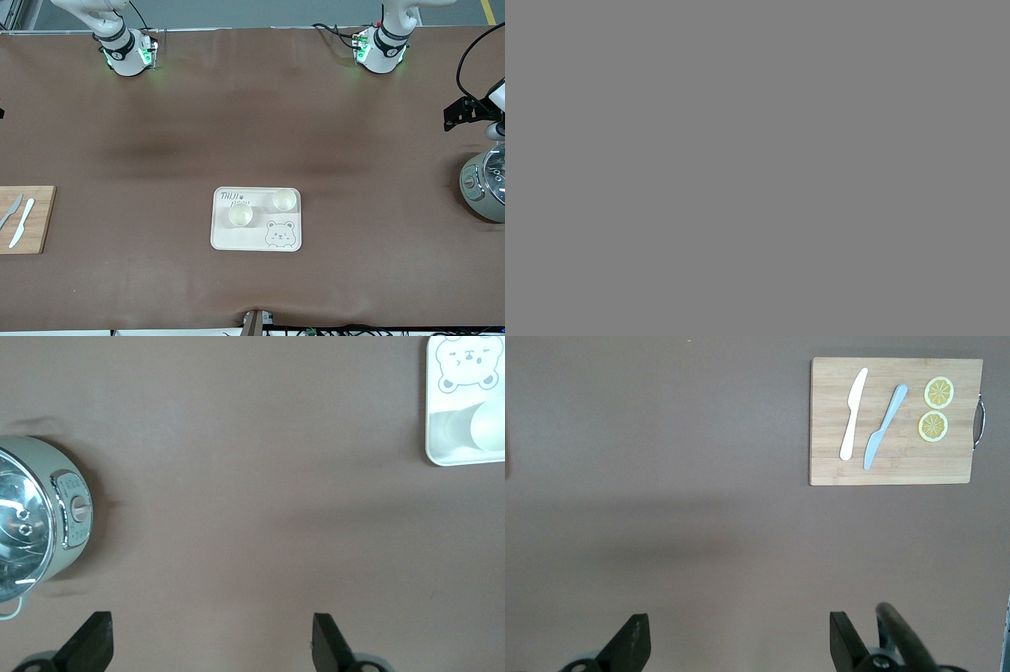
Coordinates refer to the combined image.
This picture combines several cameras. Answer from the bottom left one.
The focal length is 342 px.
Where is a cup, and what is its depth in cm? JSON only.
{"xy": [494, 426], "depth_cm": 49.6}
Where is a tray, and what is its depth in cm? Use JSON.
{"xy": [431, 393], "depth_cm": 54.7}
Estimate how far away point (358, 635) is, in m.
0.628
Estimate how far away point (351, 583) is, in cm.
61.1
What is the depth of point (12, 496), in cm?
54.4
